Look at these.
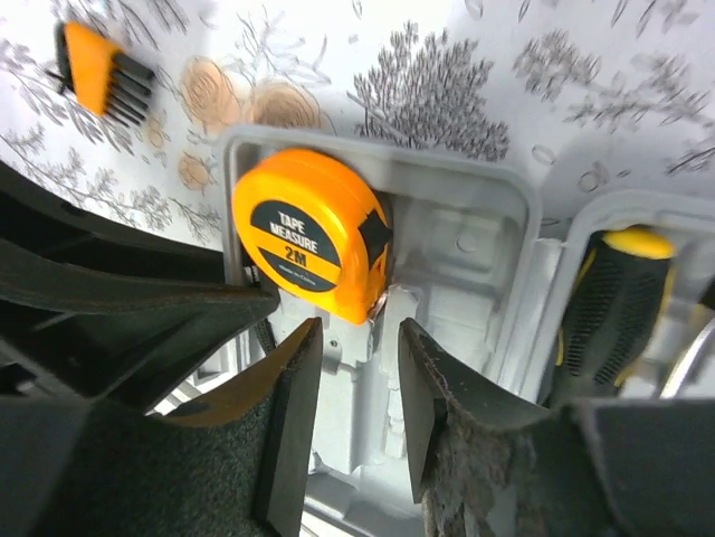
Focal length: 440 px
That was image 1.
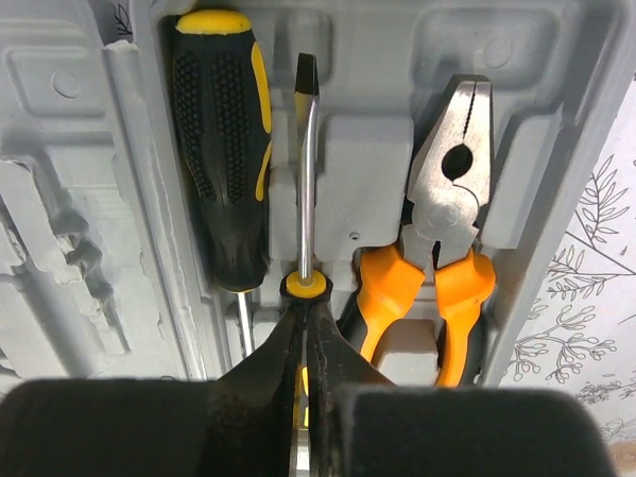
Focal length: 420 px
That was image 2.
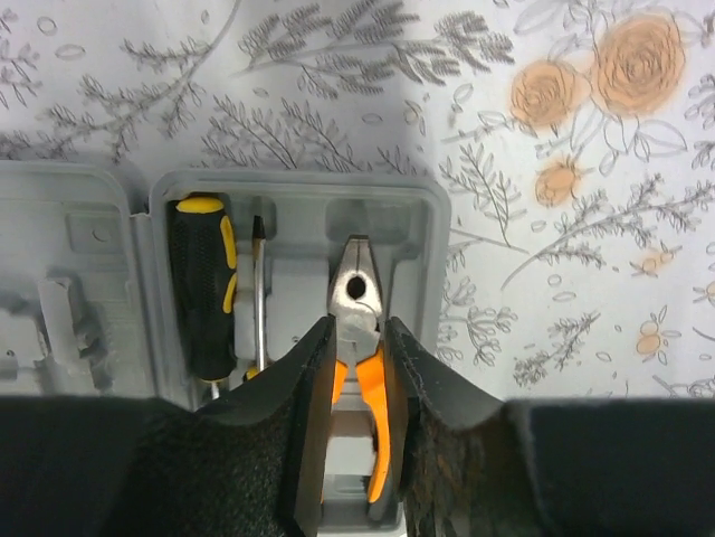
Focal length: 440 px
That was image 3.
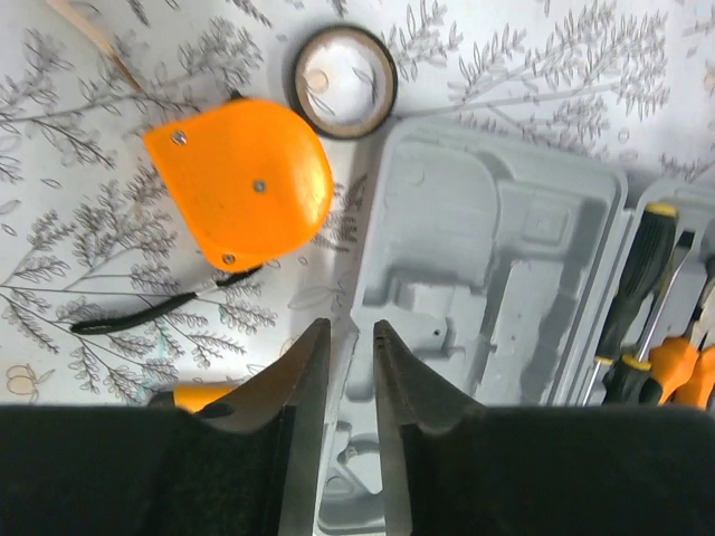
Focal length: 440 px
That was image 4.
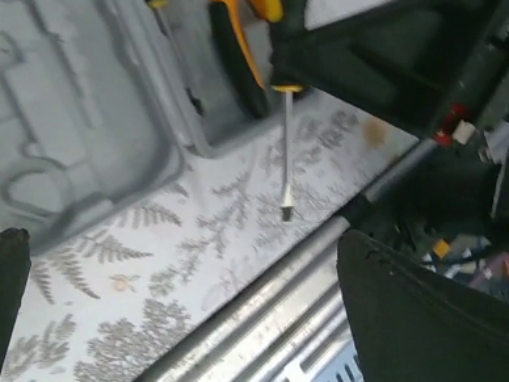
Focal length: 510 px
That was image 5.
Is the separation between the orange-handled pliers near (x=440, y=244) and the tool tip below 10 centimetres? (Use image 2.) Yes.
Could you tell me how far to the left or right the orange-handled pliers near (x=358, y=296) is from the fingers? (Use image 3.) 0.1 centimetres to the left, more or less.
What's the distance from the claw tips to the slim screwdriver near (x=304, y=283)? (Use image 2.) Estimated at 2.2 centimetres.
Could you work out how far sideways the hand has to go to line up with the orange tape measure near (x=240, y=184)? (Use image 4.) 3.9 centimetres to the left, roughly.
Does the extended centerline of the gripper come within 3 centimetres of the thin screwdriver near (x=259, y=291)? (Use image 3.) No.
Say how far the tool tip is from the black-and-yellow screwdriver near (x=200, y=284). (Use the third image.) 8.0 centimetres from the fingertips.
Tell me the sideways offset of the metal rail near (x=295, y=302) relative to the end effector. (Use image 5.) Best guess: 8.2 centimetres to the right.
